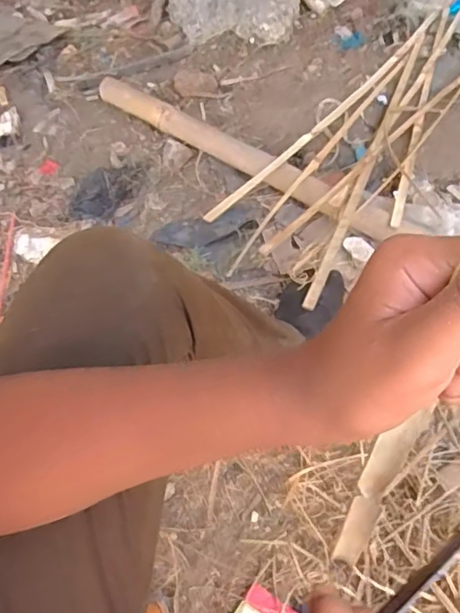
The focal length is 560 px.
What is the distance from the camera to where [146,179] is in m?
1.015

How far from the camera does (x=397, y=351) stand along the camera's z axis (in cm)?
20.8

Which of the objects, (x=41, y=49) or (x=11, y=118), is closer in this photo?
(x=11, y=118)

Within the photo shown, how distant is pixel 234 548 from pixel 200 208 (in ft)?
1.835

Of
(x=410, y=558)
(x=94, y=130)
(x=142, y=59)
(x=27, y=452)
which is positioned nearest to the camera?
(x=27, y=452)

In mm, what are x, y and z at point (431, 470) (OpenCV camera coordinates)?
(258, 211, 702)

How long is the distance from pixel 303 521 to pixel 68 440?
48.7cm

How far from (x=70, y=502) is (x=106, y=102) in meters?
0.978

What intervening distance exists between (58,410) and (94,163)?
84.8 cm

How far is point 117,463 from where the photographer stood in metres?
0.282

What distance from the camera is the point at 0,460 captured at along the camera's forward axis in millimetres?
282

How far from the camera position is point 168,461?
0.913ft

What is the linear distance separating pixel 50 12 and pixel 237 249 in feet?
2.900

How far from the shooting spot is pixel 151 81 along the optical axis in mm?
1181

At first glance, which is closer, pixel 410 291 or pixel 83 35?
pixel 410 291

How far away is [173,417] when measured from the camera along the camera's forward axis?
27.4cm

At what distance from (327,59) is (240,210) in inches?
16.73

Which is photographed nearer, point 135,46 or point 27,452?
point 27,452

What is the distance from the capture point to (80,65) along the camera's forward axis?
1.233 m

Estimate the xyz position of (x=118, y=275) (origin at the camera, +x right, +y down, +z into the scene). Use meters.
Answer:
(-0.073, -0.020, 0.374)

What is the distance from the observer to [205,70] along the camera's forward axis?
117.9cm

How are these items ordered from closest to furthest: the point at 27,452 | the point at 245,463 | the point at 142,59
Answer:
the point at 27,452
the point at 245,463
the point at 142,59

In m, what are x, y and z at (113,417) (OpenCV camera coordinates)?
(-0.058, 0.056, 0.280)
